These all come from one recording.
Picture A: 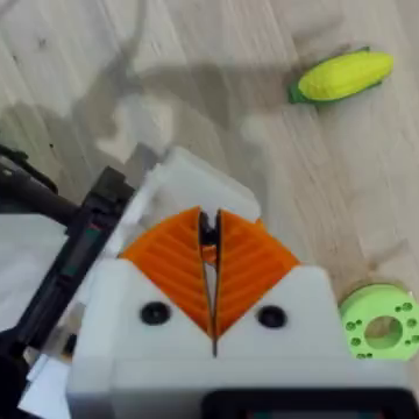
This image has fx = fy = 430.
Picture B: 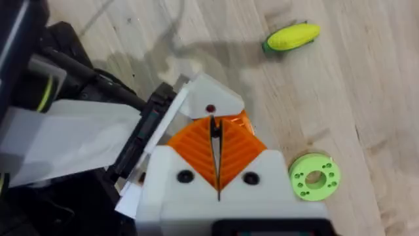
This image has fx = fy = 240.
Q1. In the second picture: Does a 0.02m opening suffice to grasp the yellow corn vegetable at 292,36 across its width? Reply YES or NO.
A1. NO

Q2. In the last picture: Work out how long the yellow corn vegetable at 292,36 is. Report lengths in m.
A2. approximately 0.091m

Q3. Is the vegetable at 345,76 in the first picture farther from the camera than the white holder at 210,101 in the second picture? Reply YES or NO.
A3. YES

